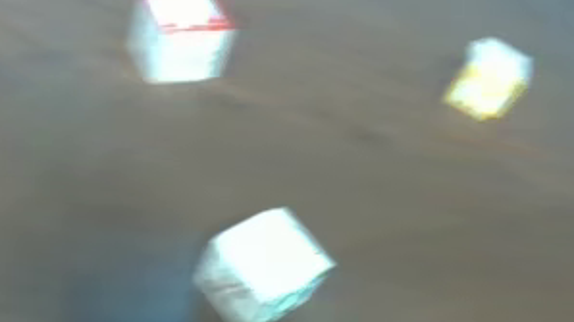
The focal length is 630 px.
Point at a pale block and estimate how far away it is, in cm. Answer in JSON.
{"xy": [264, 267], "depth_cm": 22.1}
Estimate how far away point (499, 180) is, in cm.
35.4
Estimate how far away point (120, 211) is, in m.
0.247
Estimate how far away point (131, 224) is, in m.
0.245
